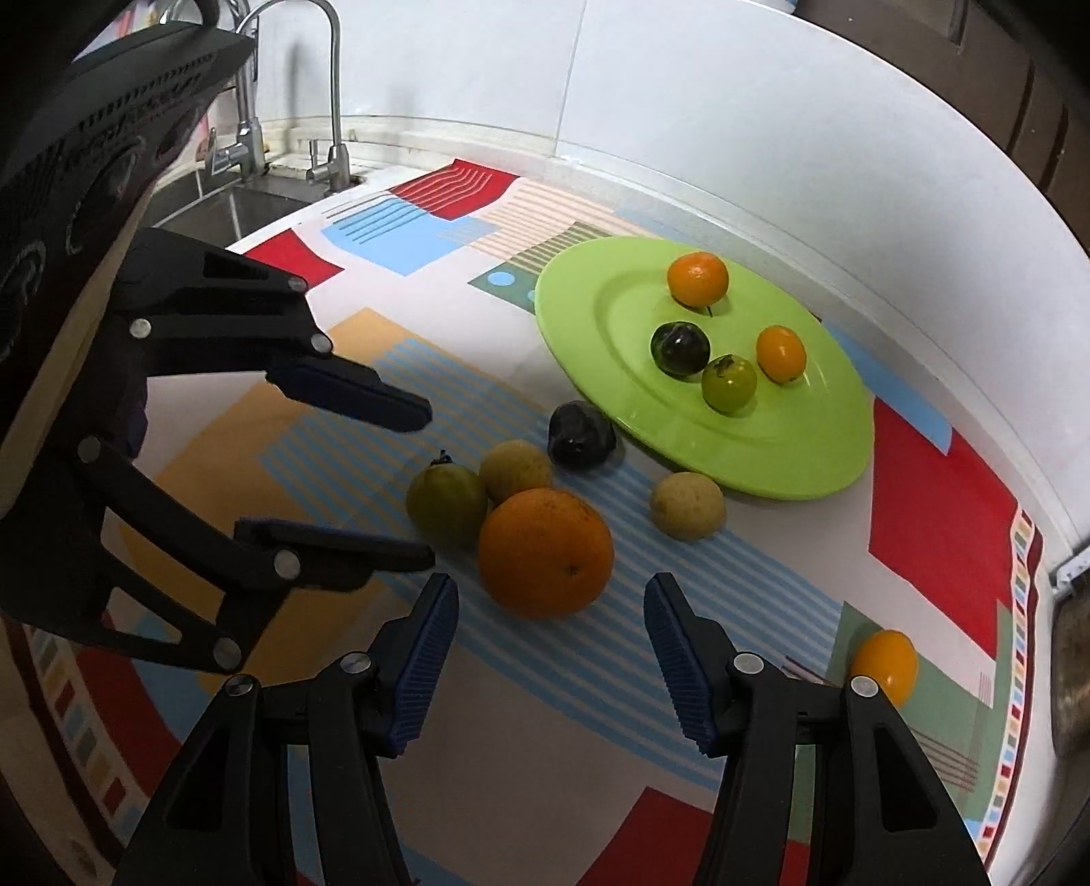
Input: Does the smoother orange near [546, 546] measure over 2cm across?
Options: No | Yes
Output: Yes
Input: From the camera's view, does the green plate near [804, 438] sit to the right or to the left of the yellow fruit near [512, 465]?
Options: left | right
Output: right
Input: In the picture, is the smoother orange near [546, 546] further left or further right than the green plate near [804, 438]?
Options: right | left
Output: left
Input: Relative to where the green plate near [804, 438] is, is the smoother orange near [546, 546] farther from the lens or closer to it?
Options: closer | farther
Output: closer
